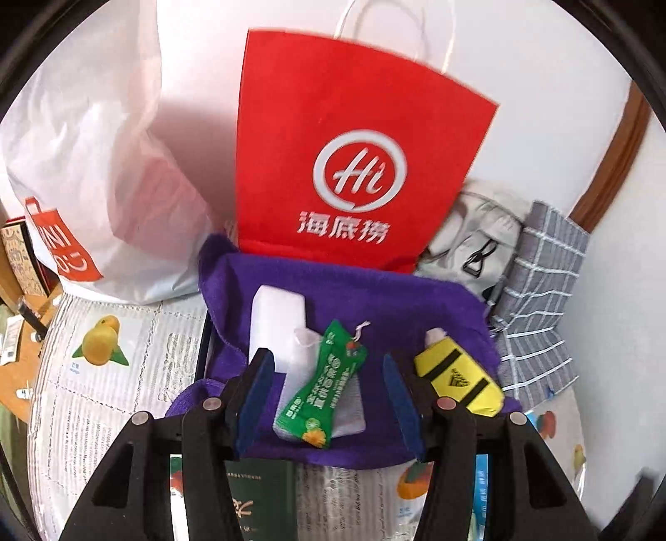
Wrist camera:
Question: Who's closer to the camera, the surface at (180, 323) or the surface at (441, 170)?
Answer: That's the surface at (441, 170).

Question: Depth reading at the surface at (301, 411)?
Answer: 20.3 cm or so.

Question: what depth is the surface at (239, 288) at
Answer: I'd estimate 27.7 cm.

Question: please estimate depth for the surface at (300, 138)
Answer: I'd say 18.4 cm.

